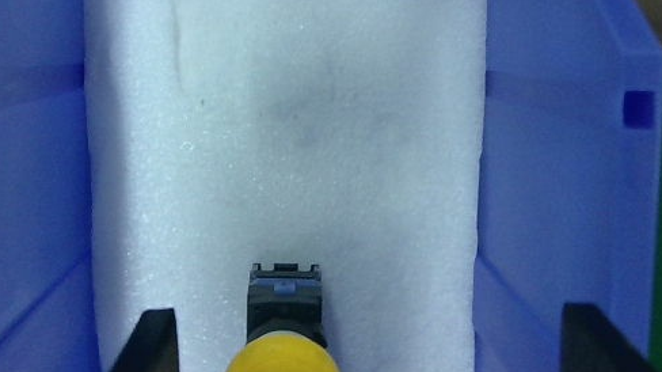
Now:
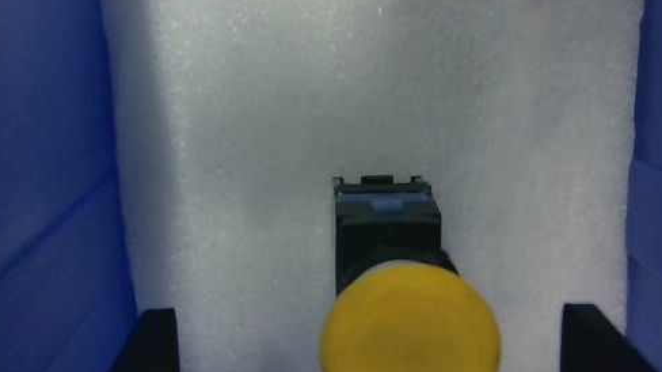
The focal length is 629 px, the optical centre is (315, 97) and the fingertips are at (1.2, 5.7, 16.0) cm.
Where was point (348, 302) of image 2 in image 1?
[241, 358]
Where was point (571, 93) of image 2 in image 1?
[430, 206]
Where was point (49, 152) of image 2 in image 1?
[45, 242]
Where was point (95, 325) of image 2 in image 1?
[68, 371]
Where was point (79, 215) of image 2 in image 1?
[62, 287]
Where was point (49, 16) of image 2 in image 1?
[50, 145]
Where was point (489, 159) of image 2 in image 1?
[369, 253]
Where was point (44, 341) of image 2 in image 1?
out of view
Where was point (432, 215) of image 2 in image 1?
[315, 297]
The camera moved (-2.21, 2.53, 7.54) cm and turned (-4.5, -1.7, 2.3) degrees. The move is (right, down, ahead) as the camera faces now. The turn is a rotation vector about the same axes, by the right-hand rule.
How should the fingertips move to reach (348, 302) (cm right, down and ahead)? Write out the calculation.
Same point in image 1: (241, 358)
Lens distortion: small
Corrected for the turn = (241, 358) rotated by (4.5, 1.7, -2.3) degrees = (271, 303)
Shift in x = 271 - 348 = -77 px
Pixels from centre = 271 - 315 = -44 px
Depth = (focal length · move right - pixels from centre · move ahead) / shift = (629 · (-2.21) - (-44) · 7.54) / (-77) = (-1390.09 - (-331.76)) / (-77) = -1058.33 / (-77) = 13.7 cm
Right of the camera = (x - centre x) · depth / focal length = (348 - 315) · 13.7 / 629 = 0.7 cm
Down from the camera = (y - centre y) · depth / focal length = (302 - 97) · 13.7 / 629 = 4.5 cm
From the fingertips = (right, down, depth) - fingertips = (0.7, 4.5, 13.7) - (1.2, 5.7, 16.0) = (-0.5, -1.2, -2.3) cm
Would the fingertips close on that exact spot? maybe
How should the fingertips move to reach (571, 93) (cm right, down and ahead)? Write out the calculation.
Same point in image 1: (430, 206)
Lens distortion: small
Corrected for the turn = (430, 206) rotated by (4.5, 1.7, -2.3) degrees = (451, 151)
Shift in x = 451 - 571 = -120 px
Pixels from centre = 451 - 315 = 136 px
Depth = (focal length · move right - pixels from centre · move ahead) / shift = (629 · (-2.21) - 136 · 7.54) / (-120) = (-1390.09 - 1025.44) / (-120) = -2415.53 / (-120) = 20.1 cm
Right of the camera = (x - centre x) · depth / focal length = (571 - 315) · 20.1 / 629 = 8.2 cm
Down from the camera = (y - centre y) · depth / focal length = (93 - 97) · 20.1 / 629 = -0.1 cm
From the fingertips = (right, down, depth) - fingertips = (8.2, -0.1, 20.1) - (1.2, 5.7, 16.0) = (7.0, -5.8, 4.1) cm
Would the fingertips close on that exact spot? no
